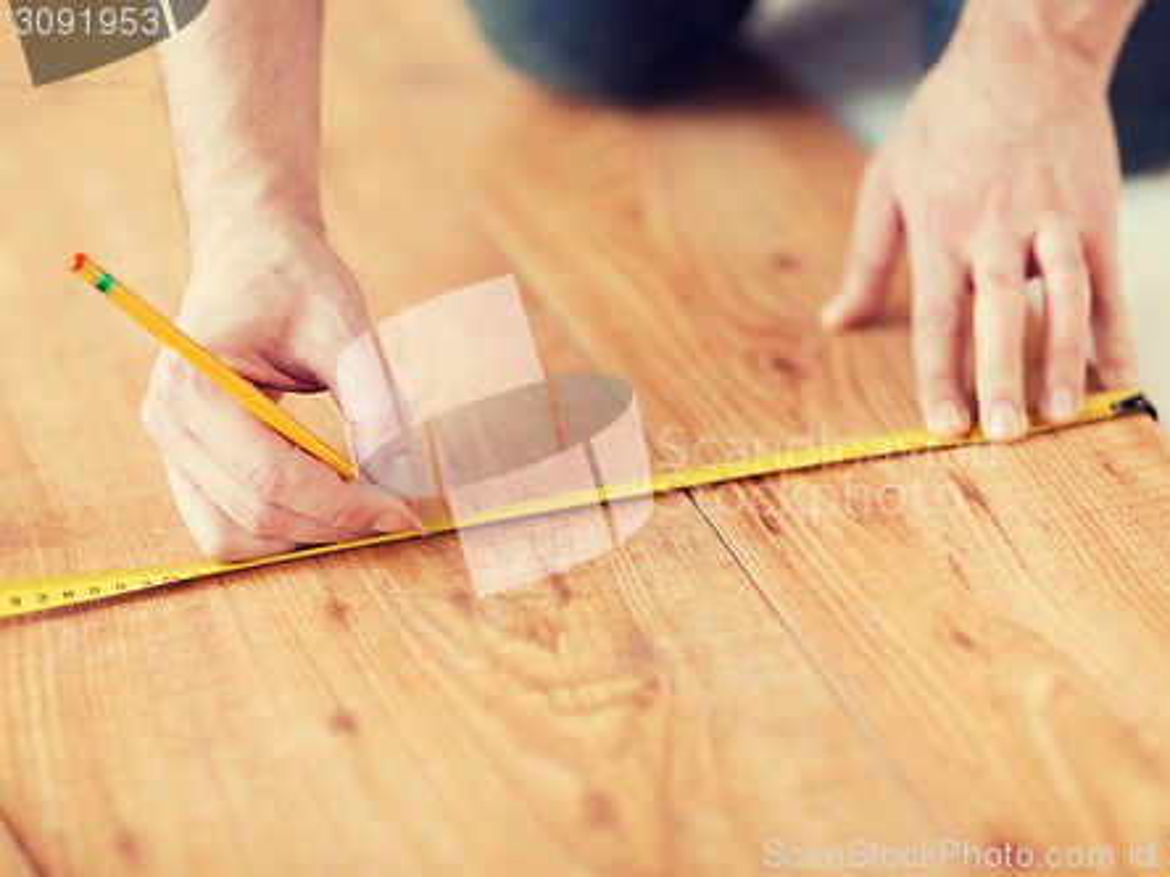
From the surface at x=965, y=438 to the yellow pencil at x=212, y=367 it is 33cm.
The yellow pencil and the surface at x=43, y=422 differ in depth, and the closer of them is the yellow pencil.
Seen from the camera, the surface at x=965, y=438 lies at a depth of 111cm.
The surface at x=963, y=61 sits 117cm from the camera.
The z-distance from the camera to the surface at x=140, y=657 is 99cm.
